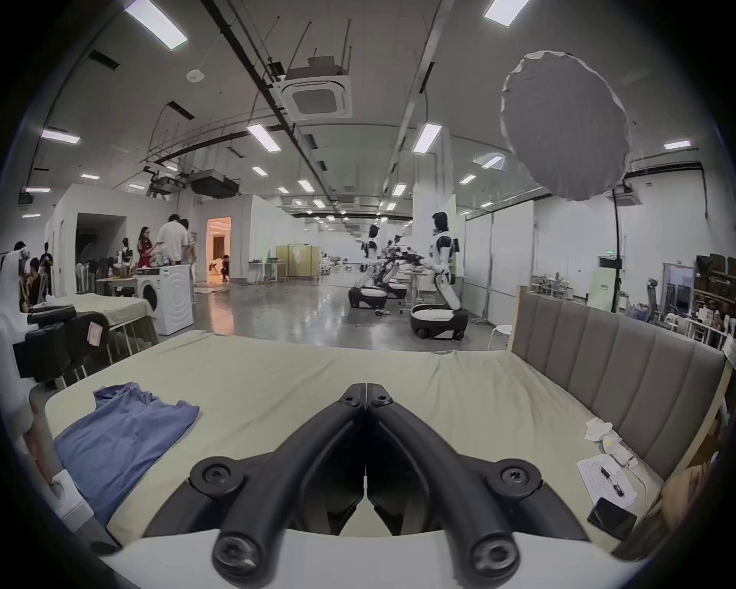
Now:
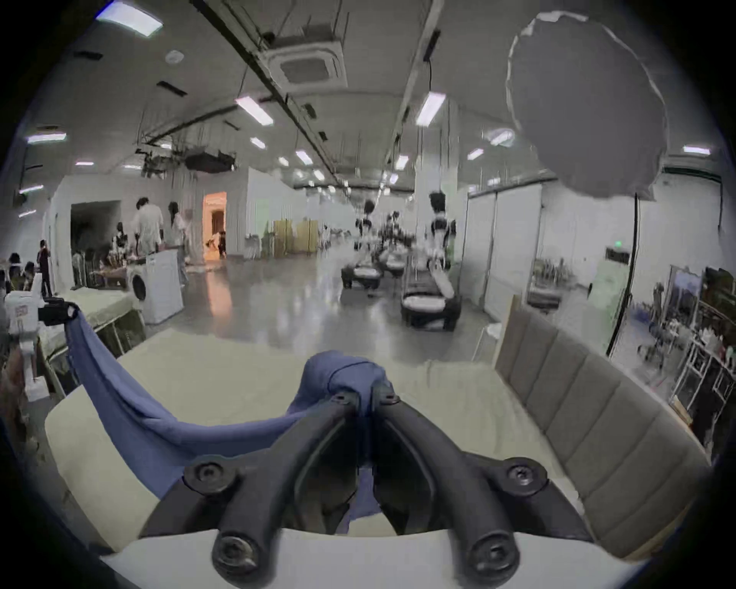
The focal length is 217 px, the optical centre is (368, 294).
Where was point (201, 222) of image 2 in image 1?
[205, 245]
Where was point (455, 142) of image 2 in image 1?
[450, 168]
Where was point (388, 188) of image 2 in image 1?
[385, 215]
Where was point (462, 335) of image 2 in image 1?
[471, 343]
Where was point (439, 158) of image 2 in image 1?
[435, 183]
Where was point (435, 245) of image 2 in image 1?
[441, 261]
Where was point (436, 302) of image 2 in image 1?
[445, 314]
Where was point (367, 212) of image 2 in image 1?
[371, 235]
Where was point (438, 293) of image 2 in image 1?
[445, 306]
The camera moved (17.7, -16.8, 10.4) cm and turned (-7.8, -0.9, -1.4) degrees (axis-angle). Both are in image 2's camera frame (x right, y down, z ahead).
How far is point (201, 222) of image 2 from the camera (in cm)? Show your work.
In image 1: (205, 245)
Lens distortion: too large to triangulate
Depth by eye: about 582.8 cm
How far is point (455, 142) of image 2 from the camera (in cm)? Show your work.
In image 1: (450, 168)
Lens distortion: too large to triangulate
Depth by eye: about 474.3 cm
